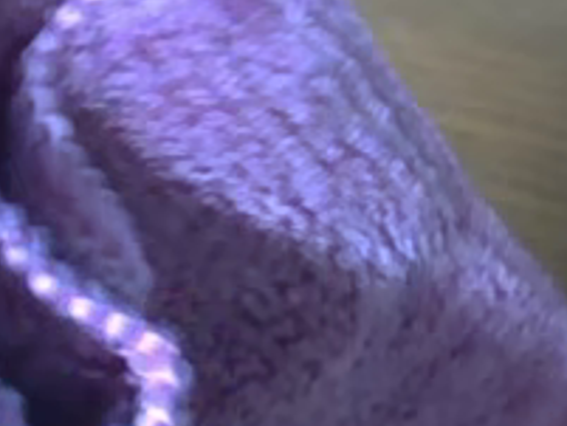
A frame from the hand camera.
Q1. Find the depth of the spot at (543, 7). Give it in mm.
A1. 275mm.

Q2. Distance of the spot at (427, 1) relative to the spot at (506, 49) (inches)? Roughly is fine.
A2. 1in.

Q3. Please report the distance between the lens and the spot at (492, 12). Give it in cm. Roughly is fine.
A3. 28cm.

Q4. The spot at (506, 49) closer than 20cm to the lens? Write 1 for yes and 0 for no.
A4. 0

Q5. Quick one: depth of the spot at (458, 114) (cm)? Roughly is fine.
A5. 26cm.

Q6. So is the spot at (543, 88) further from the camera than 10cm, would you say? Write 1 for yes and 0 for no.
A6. 1

